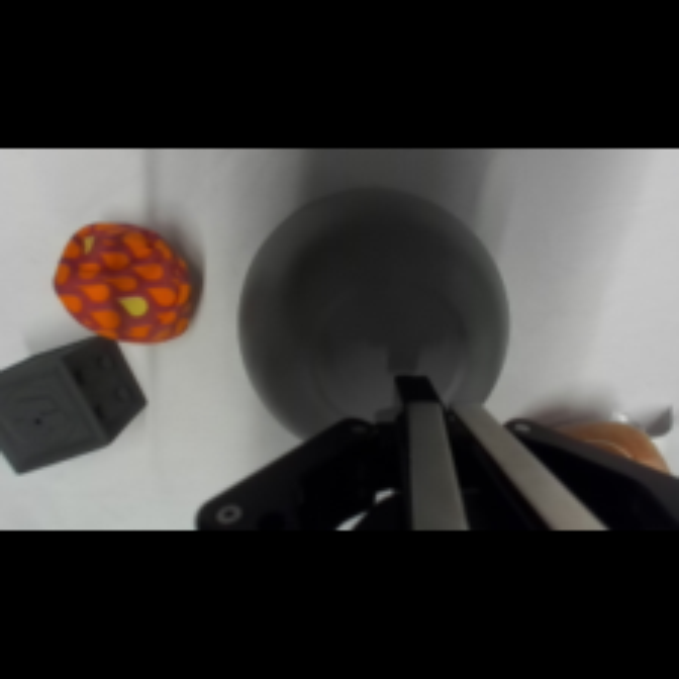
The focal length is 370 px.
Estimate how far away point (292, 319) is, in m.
0.19
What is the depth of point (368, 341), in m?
0.19
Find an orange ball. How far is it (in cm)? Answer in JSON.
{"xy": [125, 283], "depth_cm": 18.6}
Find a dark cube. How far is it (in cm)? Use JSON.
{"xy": [65, 401], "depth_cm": 19.8}
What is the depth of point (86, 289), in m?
0.18
